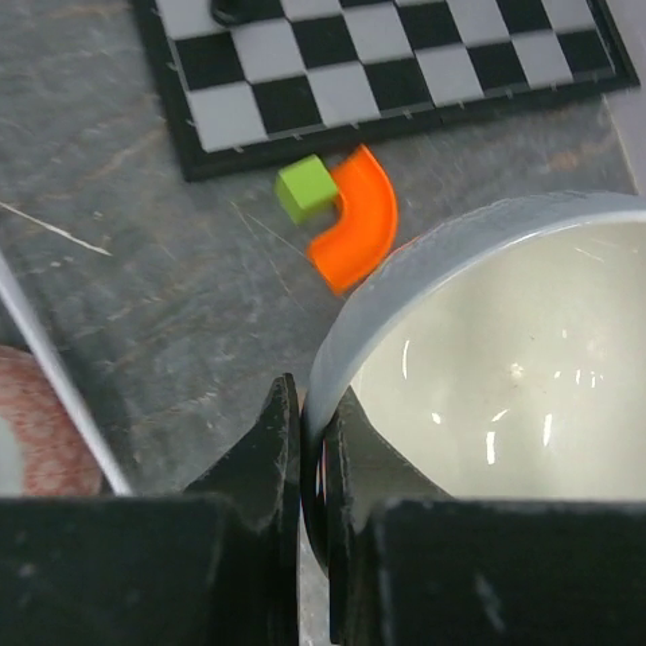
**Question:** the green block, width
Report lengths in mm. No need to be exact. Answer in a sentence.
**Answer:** The physical width of the green block comes out to 31 millimetres.

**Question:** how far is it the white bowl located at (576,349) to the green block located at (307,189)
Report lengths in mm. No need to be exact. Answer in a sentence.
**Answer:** As the crow flies, the white bowl located at (576,349) to the green block located at (307,189) is 193 millimetres.

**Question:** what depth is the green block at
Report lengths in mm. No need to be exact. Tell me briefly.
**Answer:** The depth of the green block is 321 millimetres.

